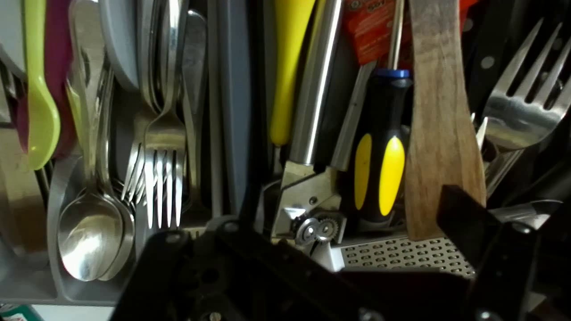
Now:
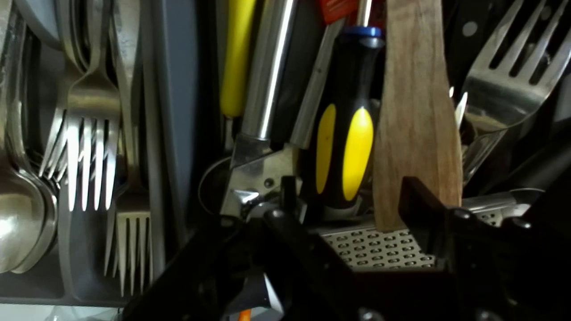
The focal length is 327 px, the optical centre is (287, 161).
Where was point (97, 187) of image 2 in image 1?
[169, 206]
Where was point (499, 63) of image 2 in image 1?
[515, 91]
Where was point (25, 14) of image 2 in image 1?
[115, 69]
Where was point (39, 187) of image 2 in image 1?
[119, 209]
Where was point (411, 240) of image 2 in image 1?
[441, 247]
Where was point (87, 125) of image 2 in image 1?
[159, 156]
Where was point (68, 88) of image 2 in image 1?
[145, 127]
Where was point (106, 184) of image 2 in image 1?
[176, 204]
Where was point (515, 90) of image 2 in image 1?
[531, 113]
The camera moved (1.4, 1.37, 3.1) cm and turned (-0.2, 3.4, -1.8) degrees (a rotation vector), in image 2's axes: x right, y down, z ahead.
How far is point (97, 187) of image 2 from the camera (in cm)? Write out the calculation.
In image 1: (169, 206)
Lens distortion: small
Without the rotation = (169, 206) rotated by (0.2, -3.4, 1.8) degrees = (145, 202)
Shift in x = 145 − 97 = 48 px
Pixels from centre = 145 − 287 = -142 px
Depth = (focal length × move right − pixels from centre × move ahead) / shift = (327 × 1.4 − (-142) × 3.1) / 48 = (457.8 − (-440.2)) / 48 = 898 / 48 = 18.7 cm
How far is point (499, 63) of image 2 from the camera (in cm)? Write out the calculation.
In image 1: (515, 91)
Lens distortion: small
Without the rotation = (515, 91) rotated by (0.2, -3.4, 1.8) degrees = (489, 99)
Shift in y = 99 − 63 = 36 px
Pixels from centre = 99 − 161 = -62 px
Depth = (focal length × move down − pixels from centre × move ahead) / shift = (327 × 1.37 − (-62) × 3.1) / 36 = (447.99 − (-192.2)) / 36 = 640.19 / 36 = 17.8 cm
